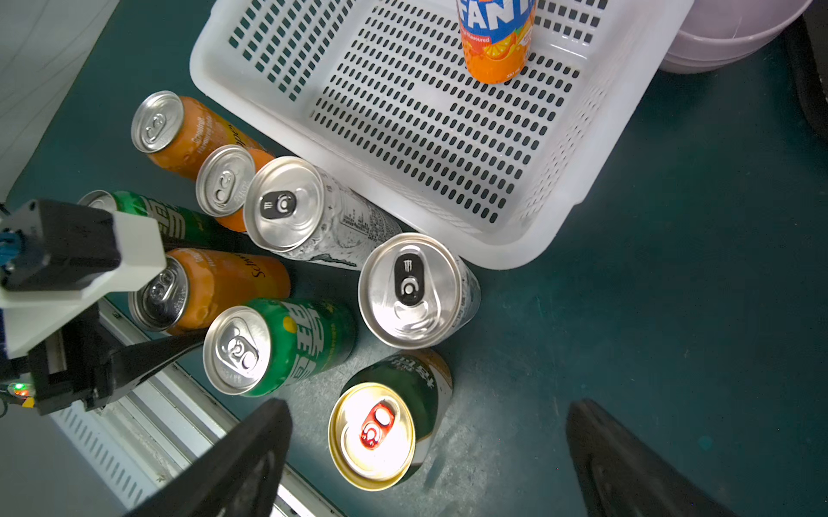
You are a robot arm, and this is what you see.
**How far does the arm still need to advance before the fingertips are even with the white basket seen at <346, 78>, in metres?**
0.335 m

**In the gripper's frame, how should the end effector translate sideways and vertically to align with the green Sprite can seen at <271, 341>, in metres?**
left 0.101 m, down 0.047 m

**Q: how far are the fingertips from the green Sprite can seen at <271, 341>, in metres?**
0.139 m

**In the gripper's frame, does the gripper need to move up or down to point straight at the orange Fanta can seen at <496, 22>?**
up

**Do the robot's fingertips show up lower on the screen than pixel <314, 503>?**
no

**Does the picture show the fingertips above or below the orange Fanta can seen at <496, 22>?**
below

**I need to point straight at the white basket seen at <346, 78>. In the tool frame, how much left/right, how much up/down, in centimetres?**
left 9.4 cm, up 10.8 cm

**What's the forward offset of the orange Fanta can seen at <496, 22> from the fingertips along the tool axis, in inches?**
8.6 in

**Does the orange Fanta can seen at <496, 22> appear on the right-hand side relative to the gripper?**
yes

